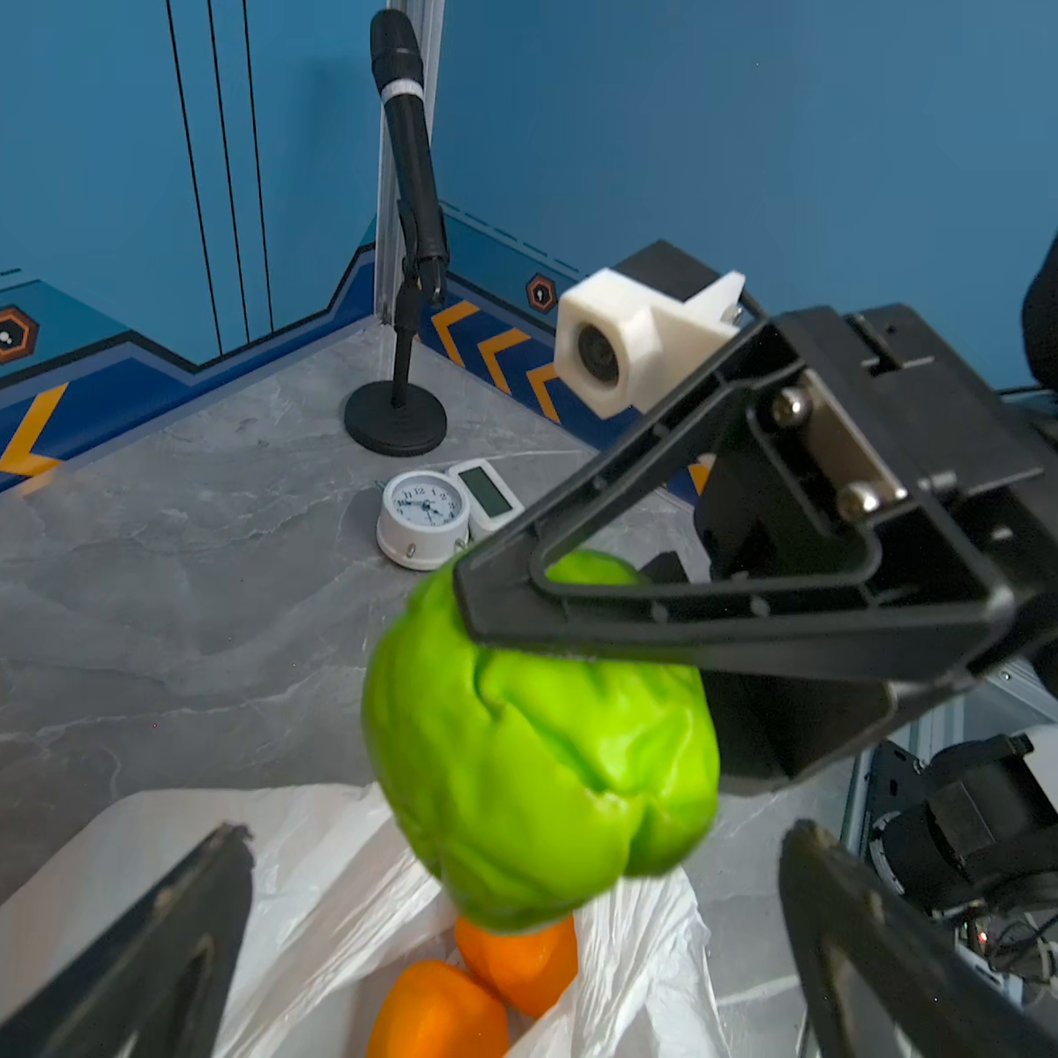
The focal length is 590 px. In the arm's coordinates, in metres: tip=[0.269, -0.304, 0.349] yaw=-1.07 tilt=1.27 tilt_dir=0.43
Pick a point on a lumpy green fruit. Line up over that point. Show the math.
Lumpy green fruit: at (545, 762)
Going straight down, the gripper lands at: (513, 861)
Error right in the picture ~ 0.001 m
Error up in the picture ~ 0.008 m
Picture right, in the arm's axes = (cos(yaw), sin(yaw)) = (cos(-1.07), sin(-1.07)) = (0.480, -0.877)
Picture up, in the arm's axes = (-sin(yaw), cos(yaw)) = (0.877, 0.480)
Move = error right * picture right + error up * picture up = 0.001 * (0.480, -0.877) + 0.008 * (0.877, 0.480) = (0.007, 0.003) m
Goal = tip + move = (0.269, -0.304) + (0.007, 0.003) = (0.276, -0.301) m
Length of the move = sqrt(0.007**2 + 0.003**2) = 0.008 m
Lined up before moving (within 0.02 m)? 0.008 < 0.02, so yes
